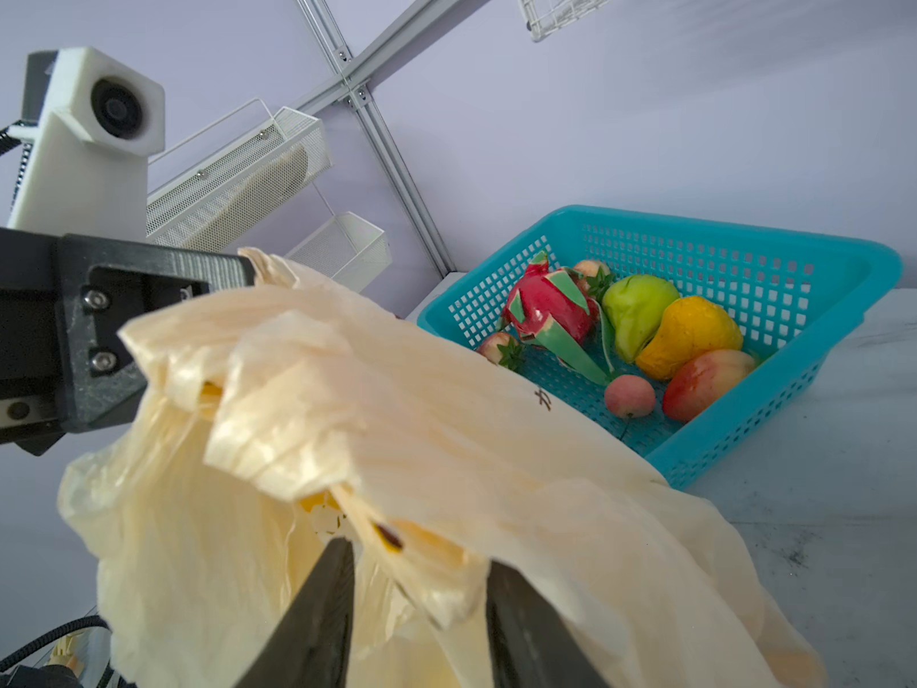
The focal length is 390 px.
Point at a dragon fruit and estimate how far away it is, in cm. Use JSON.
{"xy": [552, 316], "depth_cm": 42.8}
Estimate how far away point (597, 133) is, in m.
0.460
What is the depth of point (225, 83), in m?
0.597
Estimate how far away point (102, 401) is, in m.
0.133
